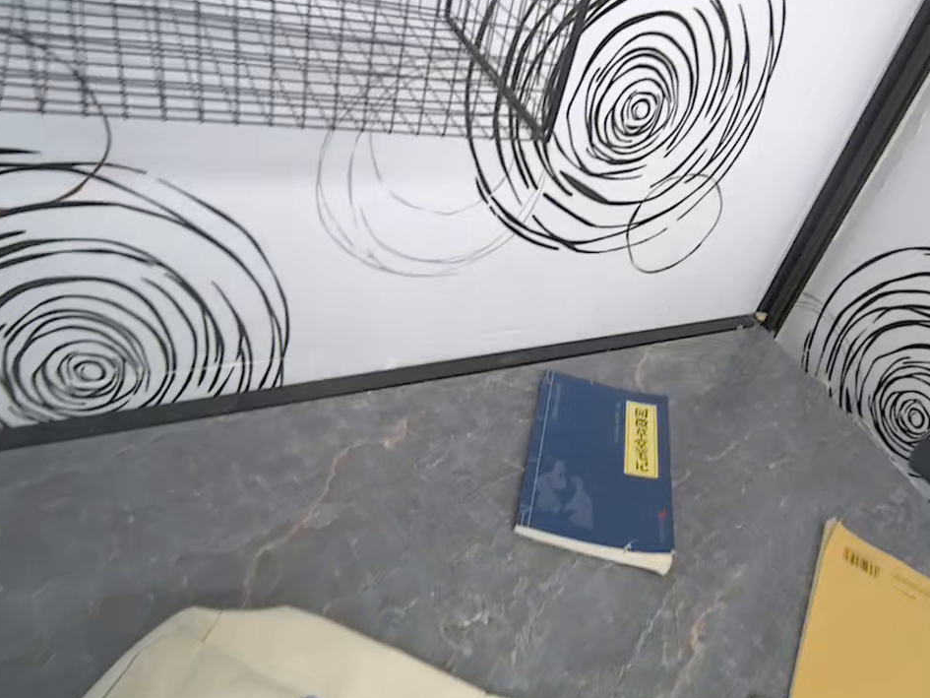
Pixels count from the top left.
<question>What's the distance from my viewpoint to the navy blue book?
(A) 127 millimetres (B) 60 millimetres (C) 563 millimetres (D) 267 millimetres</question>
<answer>C</answer>
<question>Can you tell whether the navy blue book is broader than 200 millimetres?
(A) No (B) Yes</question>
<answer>A</answer>
